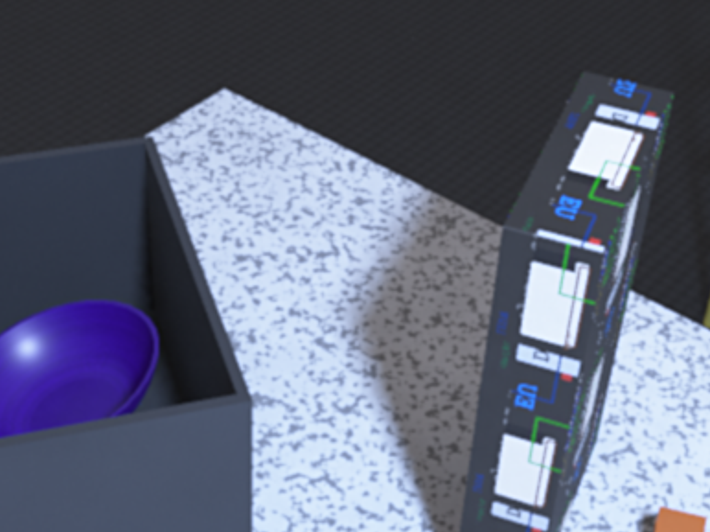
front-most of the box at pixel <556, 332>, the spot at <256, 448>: box at pixel <556, 332>
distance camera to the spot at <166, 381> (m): 1.180
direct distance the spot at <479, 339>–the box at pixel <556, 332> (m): 0.373
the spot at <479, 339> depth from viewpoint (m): 1.241
